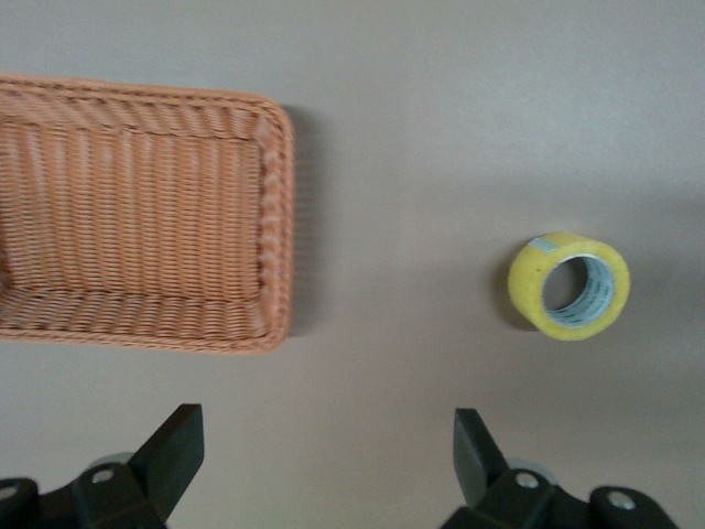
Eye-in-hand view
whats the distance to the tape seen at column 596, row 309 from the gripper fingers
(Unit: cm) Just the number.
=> 40.2
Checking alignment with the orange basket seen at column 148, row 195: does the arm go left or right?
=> left
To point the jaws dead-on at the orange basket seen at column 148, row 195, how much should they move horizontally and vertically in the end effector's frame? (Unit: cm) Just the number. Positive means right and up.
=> (-20.6, 11.4)
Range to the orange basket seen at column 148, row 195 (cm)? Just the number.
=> 44.0
